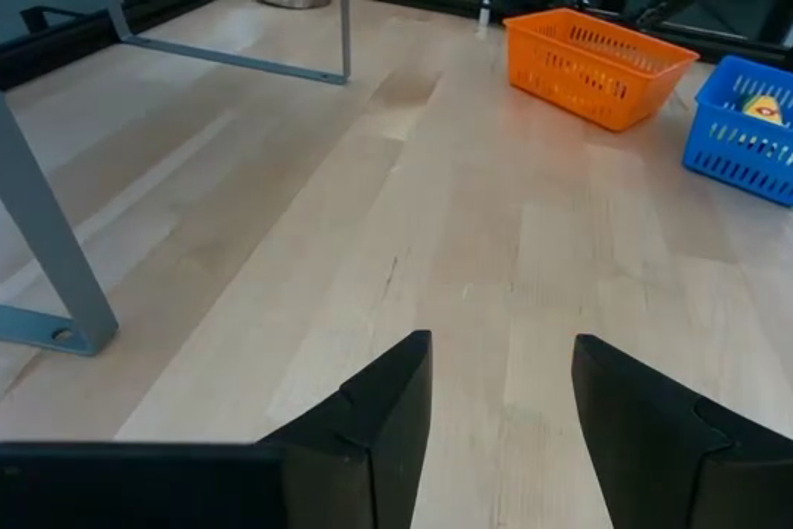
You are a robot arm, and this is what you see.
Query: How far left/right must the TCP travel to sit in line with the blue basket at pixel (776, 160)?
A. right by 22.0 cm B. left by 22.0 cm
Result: A
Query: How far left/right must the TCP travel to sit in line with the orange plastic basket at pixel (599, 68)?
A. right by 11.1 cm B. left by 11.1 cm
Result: A
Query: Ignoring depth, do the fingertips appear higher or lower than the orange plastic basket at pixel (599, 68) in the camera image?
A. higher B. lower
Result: B
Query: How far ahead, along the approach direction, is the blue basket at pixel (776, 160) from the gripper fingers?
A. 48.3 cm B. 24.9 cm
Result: B
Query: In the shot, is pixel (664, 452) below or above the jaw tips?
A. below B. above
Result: A
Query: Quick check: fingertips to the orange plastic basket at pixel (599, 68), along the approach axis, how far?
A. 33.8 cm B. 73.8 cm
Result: A
